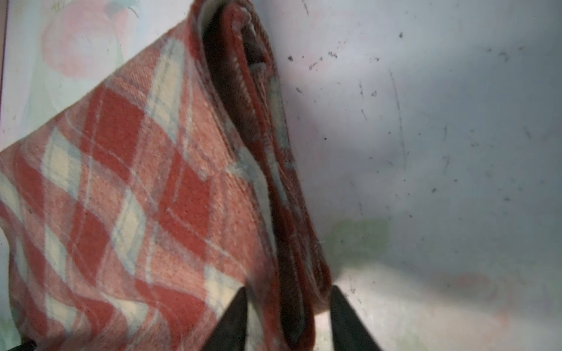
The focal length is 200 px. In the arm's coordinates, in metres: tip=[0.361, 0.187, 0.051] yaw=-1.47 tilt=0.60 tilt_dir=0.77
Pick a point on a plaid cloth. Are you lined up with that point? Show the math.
Plaid cloth: pixel (153, 210)
Going straight down, the gripper lands at: (283, 296)
Error right in the image ≈ -0.081 m
Error up in the image ≈ 0.035 m
Image right, in the arm's axes = (cos(yaw), sin(yaw)) = (cos(-1.47), sin(-1.47)) = (0.101, -0.995)
Image up, in the arm's axes = (-sin(yaw), cos(yaw)) = (0.995, 0.101)
Move = error right × image right + error up × image up = -0.081 × (0.101, -0.995) + 0.035 × (0.995, 0.101) = (0.027, 0.084) m
Goal = tip + move = (0.361, 0.187) + (0.027, 0.084) = (0.388, 0.271) m
Length of the move = √(0.027² + 0.084²) = 0.088 m
Lined up (within 0.02 m)? 0.088 ≥ 0.02, so no
